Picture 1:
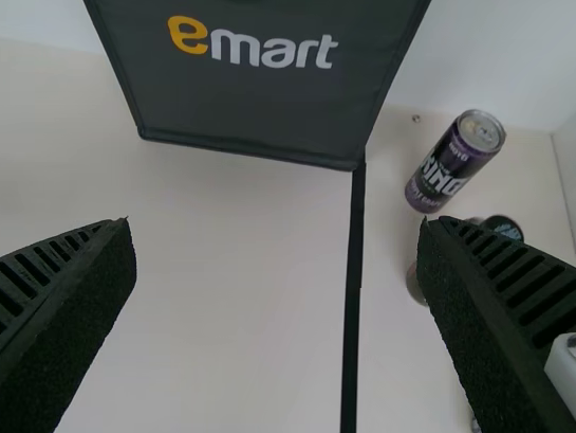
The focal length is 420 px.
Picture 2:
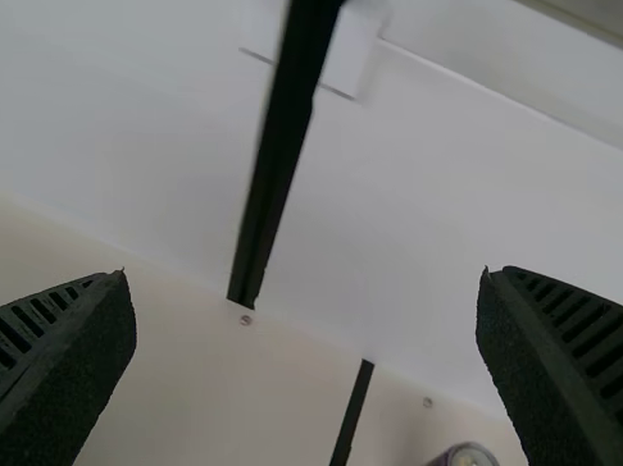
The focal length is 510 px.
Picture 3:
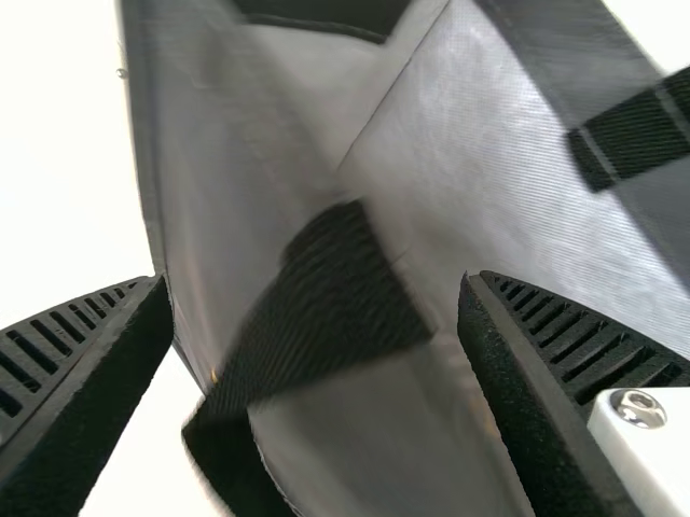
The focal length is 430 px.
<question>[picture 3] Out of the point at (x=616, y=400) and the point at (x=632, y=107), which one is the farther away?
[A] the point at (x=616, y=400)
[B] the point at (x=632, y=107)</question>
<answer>B</answer>
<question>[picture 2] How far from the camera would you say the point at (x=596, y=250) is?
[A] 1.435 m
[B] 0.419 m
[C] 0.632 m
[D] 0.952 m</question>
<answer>B</answer>
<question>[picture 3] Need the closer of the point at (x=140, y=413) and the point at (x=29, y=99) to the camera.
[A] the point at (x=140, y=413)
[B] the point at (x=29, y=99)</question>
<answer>A</answer>
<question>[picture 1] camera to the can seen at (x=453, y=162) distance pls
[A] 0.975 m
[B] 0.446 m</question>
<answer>B</answer>
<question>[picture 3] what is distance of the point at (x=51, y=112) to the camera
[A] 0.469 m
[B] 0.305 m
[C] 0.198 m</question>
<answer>A</answer>
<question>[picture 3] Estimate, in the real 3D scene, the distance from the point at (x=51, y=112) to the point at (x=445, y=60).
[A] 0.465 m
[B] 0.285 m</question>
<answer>A</answer>
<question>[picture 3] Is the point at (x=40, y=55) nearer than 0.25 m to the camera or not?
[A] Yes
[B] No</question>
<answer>B</answer>
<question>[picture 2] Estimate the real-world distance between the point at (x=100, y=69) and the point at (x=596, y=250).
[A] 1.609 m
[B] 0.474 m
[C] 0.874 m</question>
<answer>B</answer>
